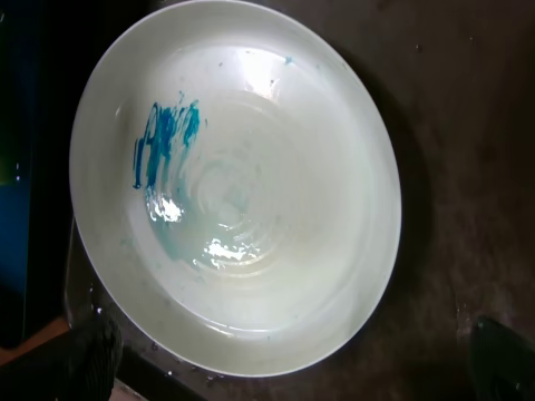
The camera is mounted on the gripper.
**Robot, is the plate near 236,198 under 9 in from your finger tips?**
Yes

